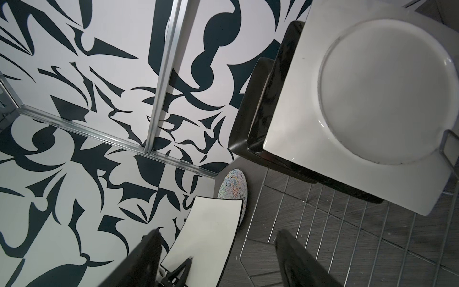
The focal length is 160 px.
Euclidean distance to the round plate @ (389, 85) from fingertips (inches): 9.5
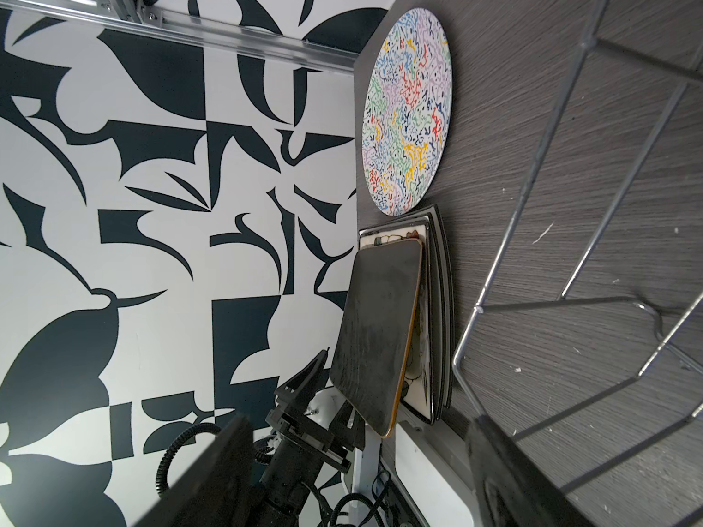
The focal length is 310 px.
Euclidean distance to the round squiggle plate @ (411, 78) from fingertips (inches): 16.9
